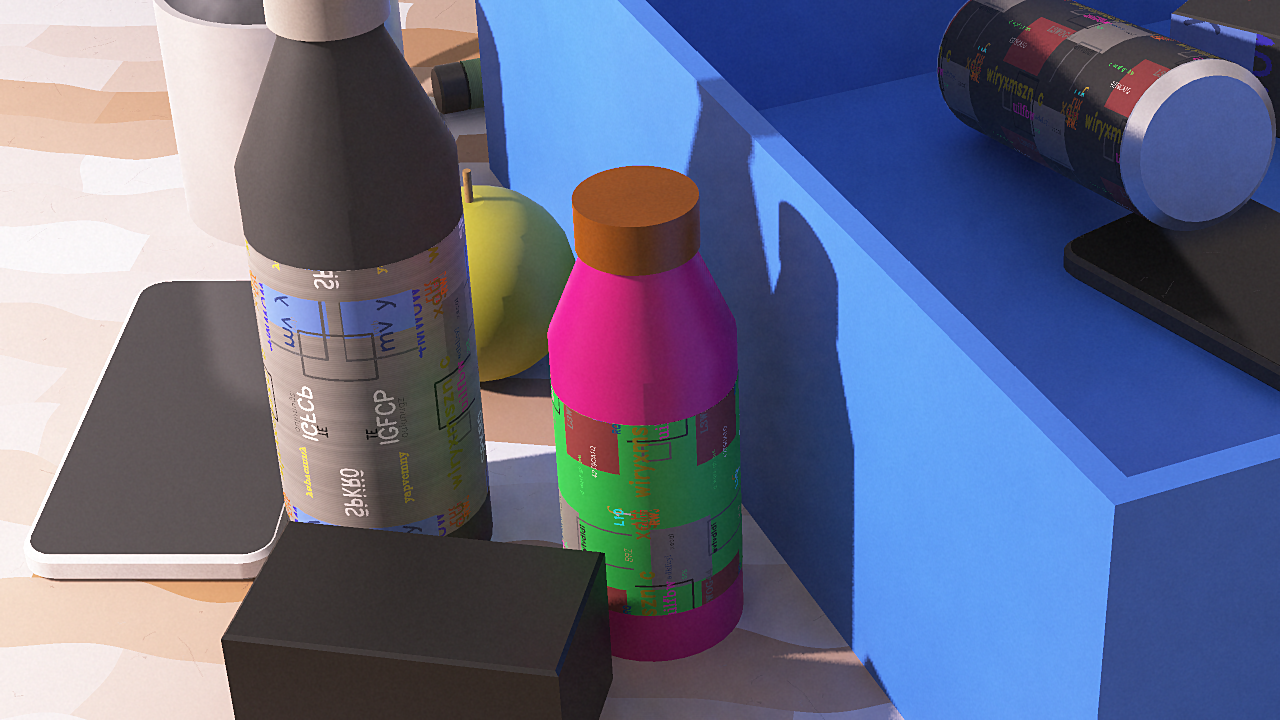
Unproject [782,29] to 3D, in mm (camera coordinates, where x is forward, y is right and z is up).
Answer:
(837, 51, 117)

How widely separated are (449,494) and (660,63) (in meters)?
0.13

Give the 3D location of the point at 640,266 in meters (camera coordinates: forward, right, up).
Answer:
(0.546, 0.000, 0.022)

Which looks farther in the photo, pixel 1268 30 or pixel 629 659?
pixel 1268 30

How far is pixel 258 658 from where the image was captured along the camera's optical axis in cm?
55.1

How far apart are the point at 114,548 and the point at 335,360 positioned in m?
0.10

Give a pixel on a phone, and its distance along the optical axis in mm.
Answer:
(170, 449), 675 mm

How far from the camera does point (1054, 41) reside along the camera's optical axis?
0.75 meters

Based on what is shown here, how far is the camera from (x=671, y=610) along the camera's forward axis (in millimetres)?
591

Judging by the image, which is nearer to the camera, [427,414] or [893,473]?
[893,473]

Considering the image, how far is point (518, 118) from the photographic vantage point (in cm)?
77.7

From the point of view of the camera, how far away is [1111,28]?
74.0cm

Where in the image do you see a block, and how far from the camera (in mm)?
[419, 630], 548 mm

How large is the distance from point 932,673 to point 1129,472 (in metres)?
0.13

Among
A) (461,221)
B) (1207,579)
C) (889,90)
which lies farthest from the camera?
(889,90)

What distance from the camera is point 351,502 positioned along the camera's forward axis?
61.0 centimetres

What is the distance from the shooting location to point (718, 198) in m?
0.61

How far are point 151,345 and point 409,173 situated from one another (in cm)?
18.6

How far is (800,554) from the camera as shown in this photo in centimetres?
62.0
